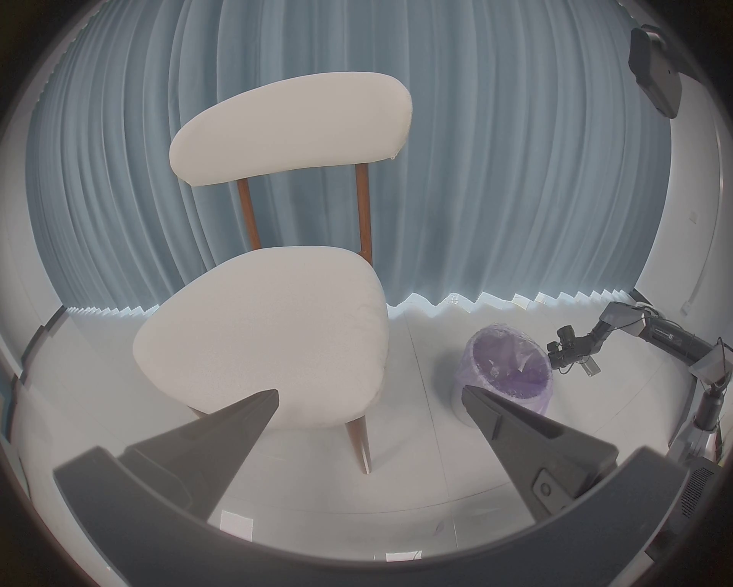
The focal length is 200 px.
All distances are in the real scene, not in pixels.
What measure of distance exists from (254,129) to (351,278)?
0.33 meters

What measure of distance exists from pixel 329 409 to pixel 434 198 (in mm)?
768

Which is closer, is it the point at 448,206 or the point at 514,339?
the point at 514,339

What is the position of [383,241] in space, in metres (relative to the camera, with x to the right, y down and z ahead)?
(0.066, -0.206, 0.763)

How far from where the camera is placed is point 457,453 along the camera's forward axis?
42.7cm

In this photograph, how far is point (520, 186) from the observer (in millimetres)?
644

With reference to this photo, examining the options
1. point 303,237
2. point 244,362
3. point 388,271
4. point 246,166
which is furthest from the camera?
point 388,271

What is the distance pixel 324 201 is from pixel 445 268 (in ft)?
1.75

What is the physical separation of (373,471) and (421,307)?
2.341ft

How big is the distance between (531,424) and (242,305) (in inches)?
13.03

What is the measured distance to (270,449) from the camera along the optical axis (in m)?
0.44

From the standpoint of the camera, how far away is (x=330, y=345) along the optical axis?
207 millimetres

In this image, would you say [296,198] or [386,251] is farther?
[386,251]

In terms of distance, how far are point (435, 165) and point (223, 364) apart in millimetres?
786

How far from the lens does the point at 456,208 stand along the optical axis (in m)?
0.64

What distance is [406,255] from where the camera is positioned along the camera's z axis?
763 mm

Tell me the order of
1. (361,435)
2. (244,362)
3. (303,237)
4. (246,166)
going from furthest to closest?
(303,237) > (246,166) > (361,435) > (244,362)

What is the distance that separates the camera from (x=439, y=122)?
1.615 feet

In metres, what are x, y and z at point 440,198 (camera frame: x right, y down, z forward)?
(0.279, -0.360, 0.678)

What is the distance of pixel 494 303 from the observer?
95.5 cm

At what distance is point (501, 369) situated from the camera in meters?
0.46

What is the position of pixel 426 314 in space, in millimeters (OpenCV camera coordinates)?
(280, 95, 903)
